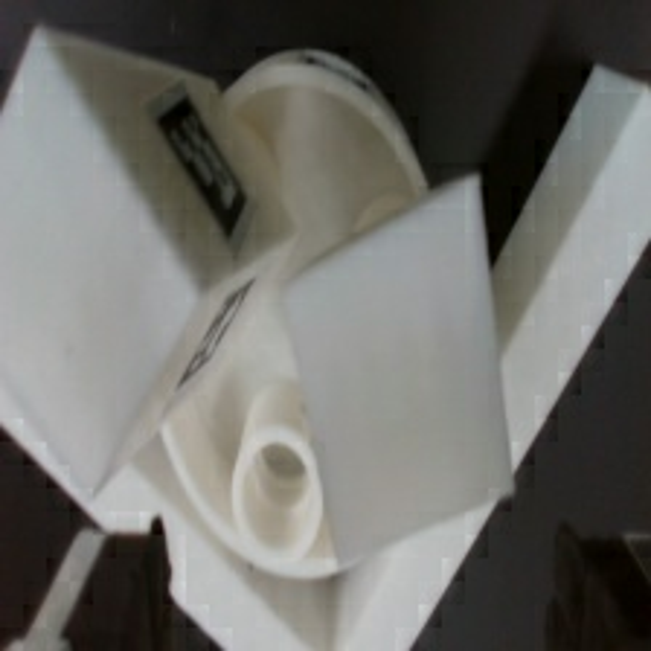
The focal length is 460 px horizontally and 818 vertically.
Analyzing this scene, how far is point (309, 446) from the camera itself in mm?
159

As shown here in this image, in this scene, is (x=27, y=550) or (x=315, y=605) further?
(x=27, y=550)

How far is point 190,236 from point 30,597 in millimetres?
191

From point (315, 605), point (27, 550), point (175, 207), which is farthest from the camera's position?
point (27, 550)

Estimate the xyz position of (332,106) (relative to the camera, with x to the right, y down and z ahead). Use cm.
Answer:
(0.1, -4.0, 15.3)

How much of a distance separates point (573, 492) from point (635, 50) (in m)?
0.100

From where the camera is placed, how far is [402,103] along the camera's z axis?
0.534 ft

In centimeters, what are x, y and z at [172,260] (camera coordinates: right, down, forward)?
(-2.9, -0.6, 8.4)

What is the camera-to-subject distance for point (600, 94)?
0.148m

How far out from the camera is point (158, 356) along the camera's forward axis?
0.287 ft

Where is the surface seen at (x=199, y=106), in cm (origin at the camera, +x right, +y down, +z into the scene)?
(-3.5, -3.2, 12.2)

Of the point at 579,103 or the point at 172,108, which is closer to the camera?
the point at 172,108

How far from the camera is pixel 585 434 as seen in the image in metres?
0.188

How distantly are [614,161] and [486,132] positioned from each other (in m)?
0.042

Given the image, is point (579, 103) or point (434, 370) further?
point (579, 103)

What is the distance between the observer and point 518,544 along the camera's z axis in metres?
0.200

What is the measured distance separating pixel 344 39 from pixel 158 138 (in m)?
0.082

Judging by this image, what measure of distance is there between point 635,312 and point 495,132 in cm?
6.9

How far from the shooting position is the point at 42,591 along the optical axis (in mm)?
218

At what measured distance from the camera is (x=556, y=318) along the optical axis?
0.473 ft

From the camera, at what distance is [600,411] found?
18.5cm

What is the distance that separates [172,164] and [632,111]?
0.125 m

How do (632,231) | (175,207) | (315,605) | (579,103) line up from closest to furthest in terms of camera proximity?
1. (175,207)
2. (632,231)
3. (579,103)
4. (315,605)
